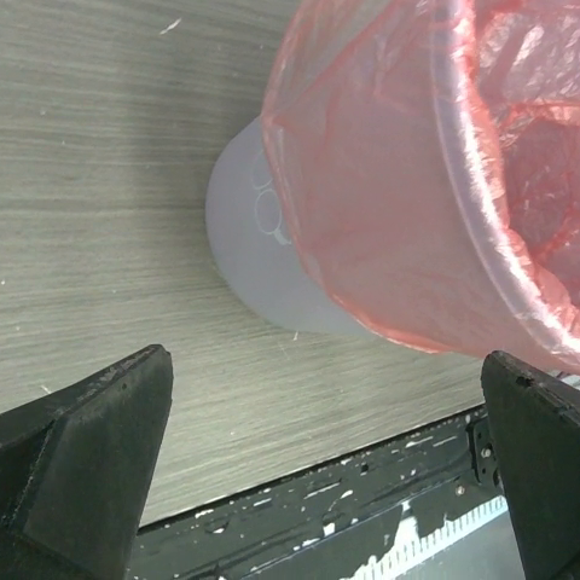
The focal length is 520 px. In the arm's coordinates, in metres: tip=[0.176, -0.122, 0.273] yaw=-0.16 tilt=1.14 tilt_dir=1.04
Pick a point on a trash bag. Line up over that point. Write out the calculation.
Trash bag: pixel (475, 120)
Where the gripper would land: (90, 362)
Error right in the image ≈ 0.060 m
Error up in the image ≈ 0.086 m
Image right, in the arm's axes = (cos(yaw), sin(yaw)) = (cos(-0.16), sin(-0.16)) = (0.987, -0.159)
Image up, in the arm's axes = (-sin(yaw), cos(yaw)) = (0.159, 0.987)
Move = error right × image right + error up × image up = 0.060 × (0.987, -0.159) + 0.086 × (0.159, 0.987) = (0.073, 0.075) m
Target = tip + move = (0.176, -0.122) + (0.073, 0.075) = (0.249, -0.047) m
Length of the move = √(0.073² + 0.075²) = 0.105 m
Already lined up (within 0.02 m)? 0.105 ≥ 0.02, so no
